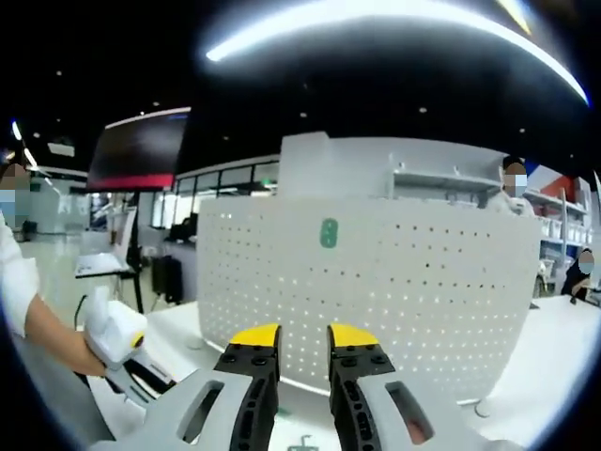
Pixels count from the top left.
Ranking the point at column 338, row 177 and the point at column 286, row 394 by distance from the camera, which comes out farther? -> the point at column 338, row 177
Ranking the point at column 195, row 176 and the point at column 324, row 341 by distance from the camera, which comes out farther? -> the point at column 195, row 176
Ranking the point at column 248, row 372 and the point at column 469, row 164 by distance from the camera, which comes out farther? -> the point at column 469, row 164
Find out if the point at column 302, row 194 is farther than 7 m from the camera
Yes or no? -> no
